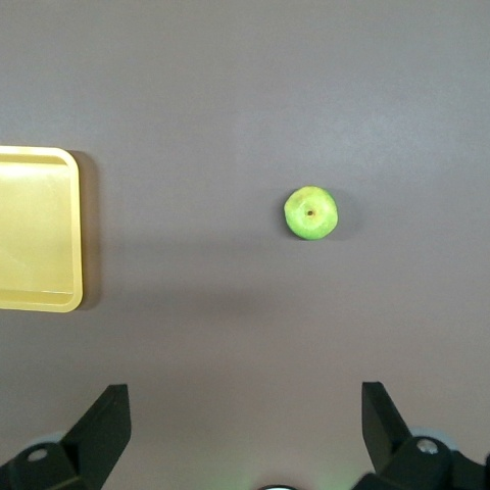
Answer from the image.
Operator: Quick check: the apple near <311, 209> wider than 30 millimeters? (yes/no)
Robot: Yes.
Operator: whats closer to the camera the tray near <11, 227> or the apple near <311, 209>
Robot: apple
